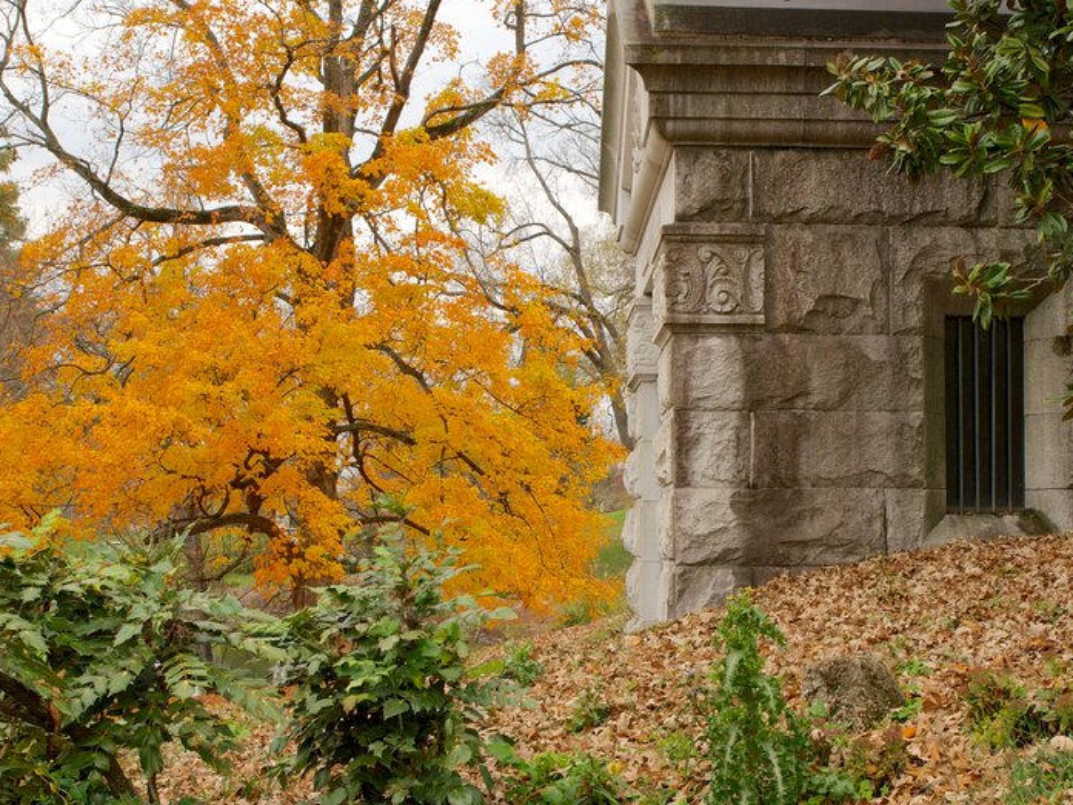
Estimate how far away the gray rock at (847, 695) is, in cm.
477.7
